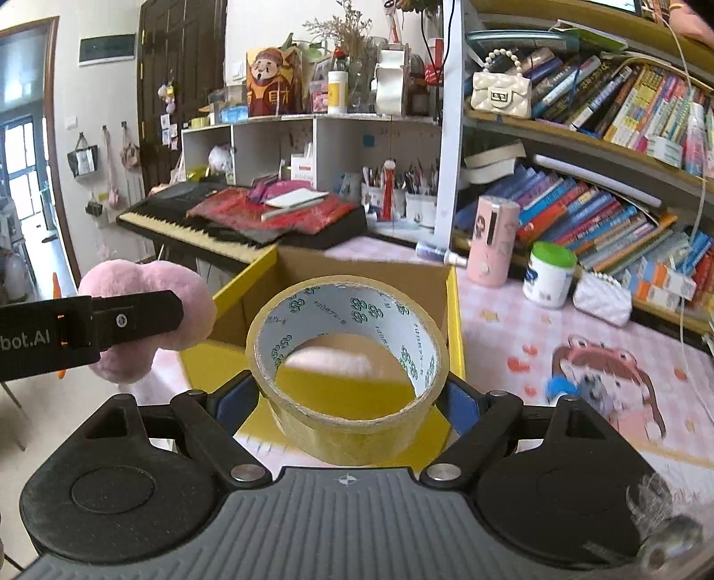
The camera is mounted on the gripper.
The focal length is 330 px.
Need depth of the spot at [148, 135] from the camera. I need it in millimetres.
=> Maybe 1912 millimetres.
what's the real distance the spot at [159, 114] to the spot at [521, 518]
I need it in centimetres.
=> Straight line: 245.4 centimetres.
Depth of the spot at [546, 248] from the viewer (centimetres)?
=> 53.7 centimetres from the camera.
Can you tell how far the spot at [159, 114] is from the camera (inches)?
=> Around 68.3 inches.
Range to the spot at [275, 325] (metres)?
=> Estimated at 0.143 metres.
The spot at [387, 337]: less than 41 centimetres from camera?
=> yes
